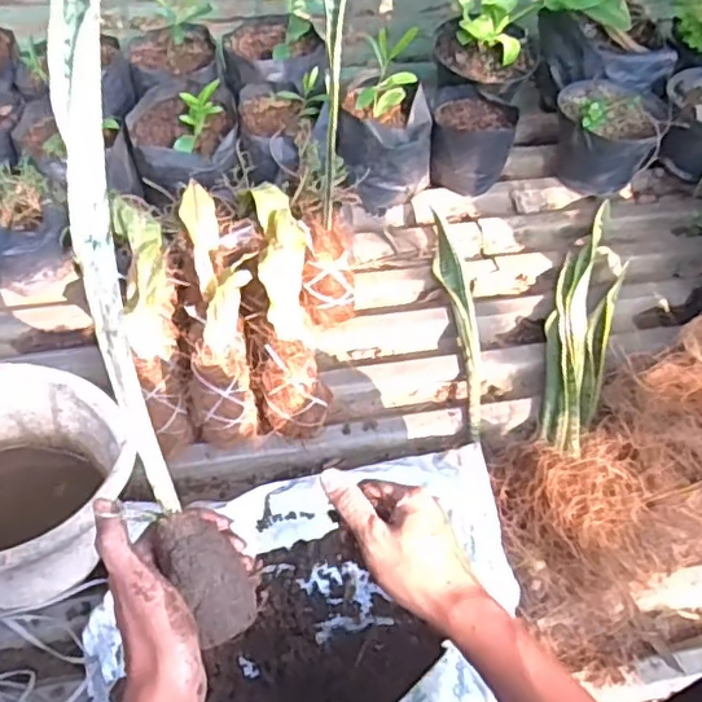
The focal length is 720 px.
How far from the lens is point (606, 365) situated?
3.059 ft

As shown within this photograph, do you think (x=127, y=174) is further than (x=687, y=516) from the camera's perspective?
Yes

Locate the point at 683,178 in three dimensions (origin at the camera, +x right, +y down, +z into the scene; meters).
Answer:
(0.523, -0.272, 1.141)

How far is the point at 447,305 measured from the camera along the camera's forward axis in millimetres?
1004

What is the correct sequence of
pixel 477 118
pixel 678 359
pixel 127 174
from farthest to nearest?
pixel 477 118 > pixel 127 174 > pixel 678 359

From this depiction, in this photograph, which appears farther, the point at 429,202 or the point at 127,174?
the point at 429,202

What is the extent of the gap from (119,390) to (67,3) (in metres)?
0.222

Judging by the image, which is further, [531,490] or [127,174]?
[127,174]

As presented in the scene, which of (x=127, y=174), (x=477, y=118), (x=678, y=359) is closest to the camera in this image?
(x=678, y=359)

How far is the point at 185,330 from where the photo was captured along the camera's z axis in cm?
89.5

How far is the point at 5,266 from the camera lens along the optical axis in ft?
3.113

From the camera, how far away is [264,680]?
69.9cm

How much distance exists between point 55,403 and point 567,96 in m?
0.903

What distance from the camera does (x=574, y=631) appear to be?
29.98 inches

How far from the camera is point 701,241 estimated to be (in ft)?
3.702

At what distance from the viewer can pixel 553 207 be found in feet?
3.816

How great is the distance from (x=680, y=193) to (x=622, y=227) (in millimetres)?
121

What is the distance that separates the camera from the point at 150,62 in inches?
43.17

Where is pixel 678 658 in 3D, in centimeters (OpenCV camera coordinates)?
(34.1, 32.1, 75.5)

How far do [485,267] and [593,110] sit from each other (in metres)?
0.277

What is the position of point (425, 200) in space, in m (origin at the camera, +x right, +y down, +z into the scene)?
(0.120, -0.242, 1.164)

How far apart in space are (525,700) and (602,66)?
1055 mm

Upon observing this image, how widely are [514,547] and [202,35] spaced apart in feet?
2.901
